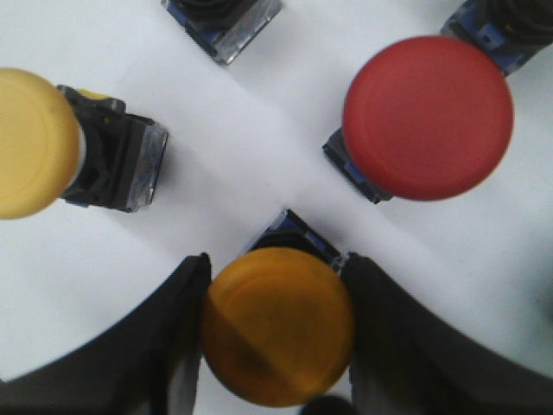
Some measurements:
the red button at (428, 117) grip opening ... 3.8 cm
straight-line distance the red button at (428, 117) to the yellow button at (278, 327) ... 6.0 cm
